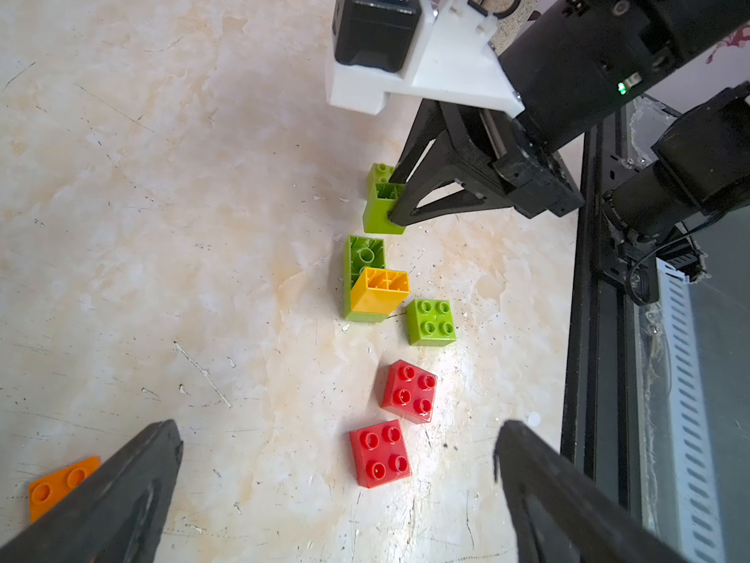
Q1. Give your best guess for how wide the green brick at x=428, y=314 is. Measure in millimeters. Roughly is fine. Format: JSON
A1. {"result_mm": 35}

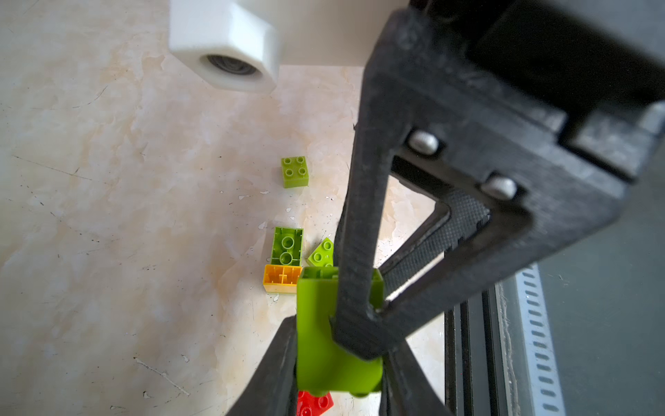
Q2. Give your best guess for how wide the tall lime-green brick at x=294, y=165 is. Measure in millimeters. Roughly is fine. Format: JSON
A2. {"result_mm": 31}

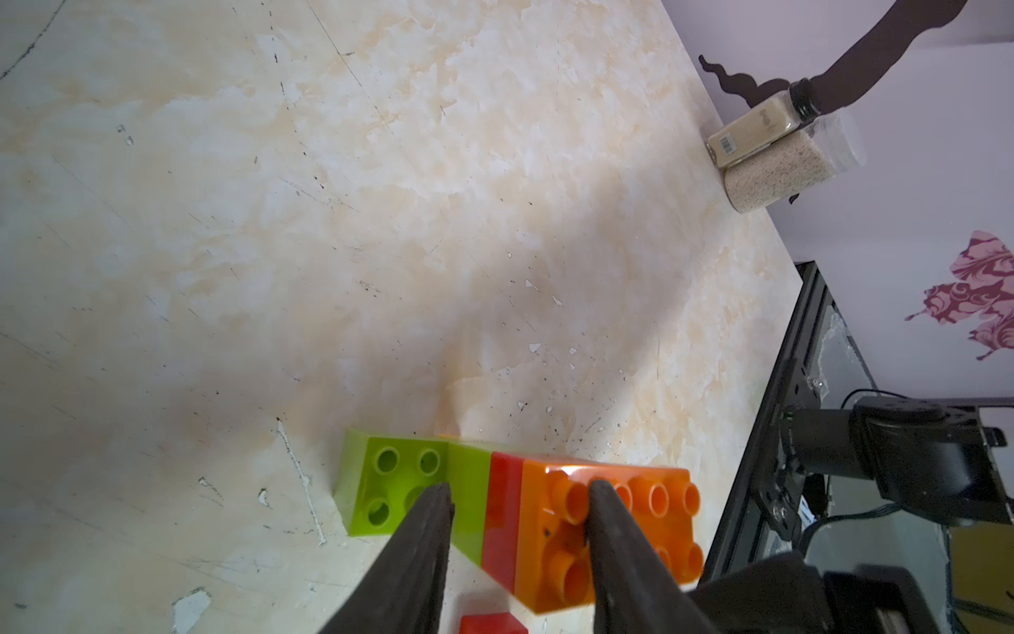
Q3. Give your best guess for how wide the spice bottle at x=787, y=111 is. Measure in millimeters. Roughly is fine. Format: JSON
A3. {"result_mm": 43}

